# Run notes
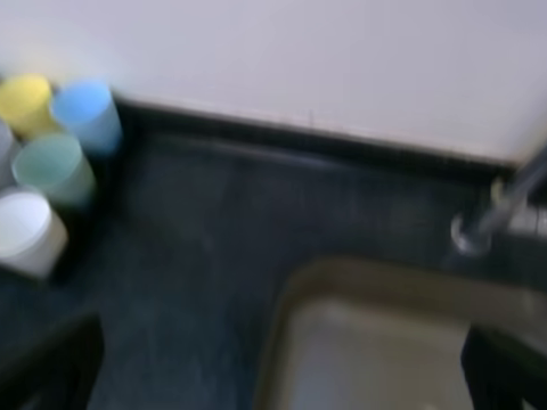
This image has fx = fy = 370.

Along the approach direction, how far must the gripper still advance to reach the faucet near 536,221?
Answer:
28.3 centimetres.
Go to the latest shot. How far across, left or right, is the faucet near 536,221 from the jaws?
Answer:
26.8 centimetres to the right.
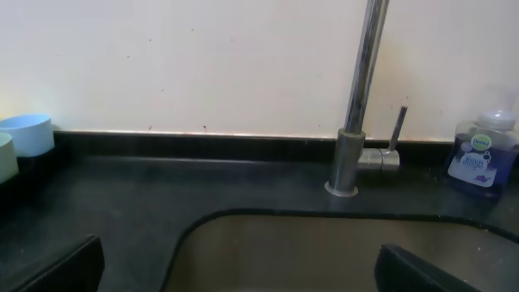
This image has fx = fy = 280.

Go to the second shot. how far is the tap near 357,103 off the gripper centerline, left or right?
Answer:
14.4 centimetres to the right.
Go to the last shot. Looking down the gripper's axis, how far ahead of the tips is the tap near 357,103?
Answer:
28.4 centimetres.
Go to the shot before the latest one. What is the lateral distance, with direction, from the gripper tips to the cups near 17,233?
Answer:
27.5 centimetres to the left.
